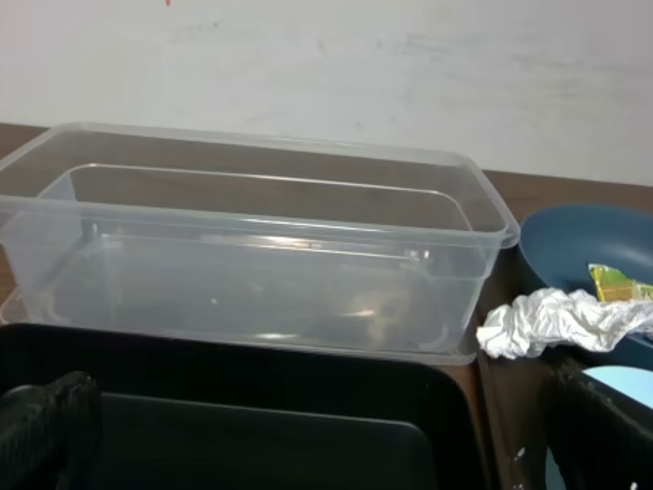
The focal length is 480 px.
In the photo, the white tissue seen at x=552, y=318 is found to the right of the gripper.
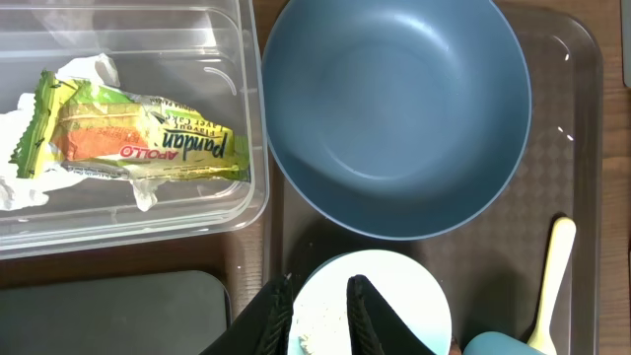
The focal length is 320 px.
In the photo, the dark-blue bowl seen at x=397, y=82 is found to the right of the gripper.
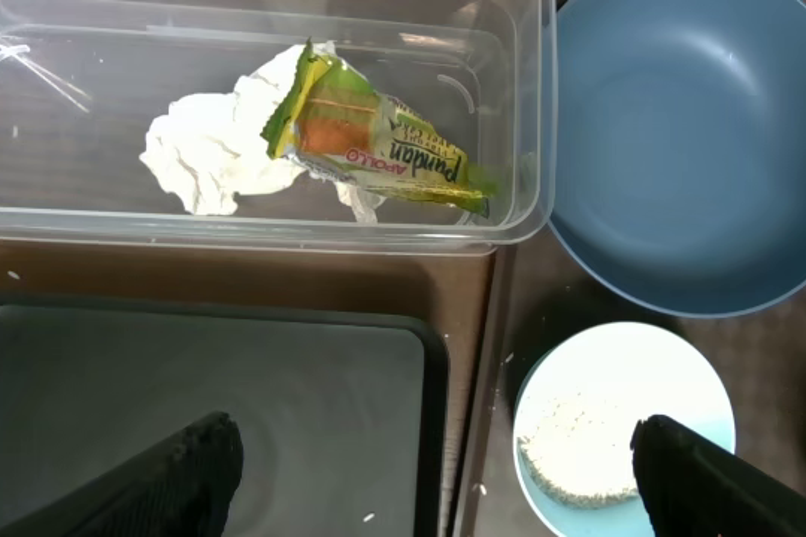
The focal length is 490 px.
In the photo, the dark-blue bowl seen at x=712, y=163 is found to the right of the gripper.
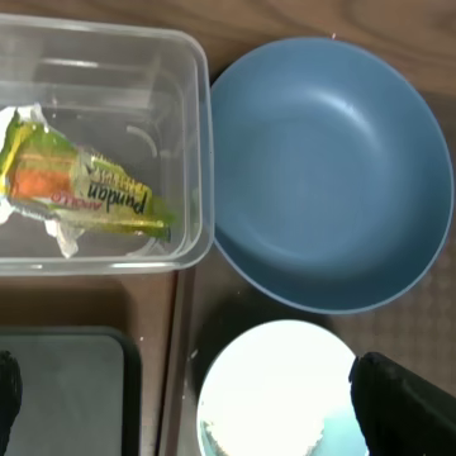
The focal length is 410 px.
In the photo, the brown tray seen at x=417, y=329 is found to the right of the gripper.
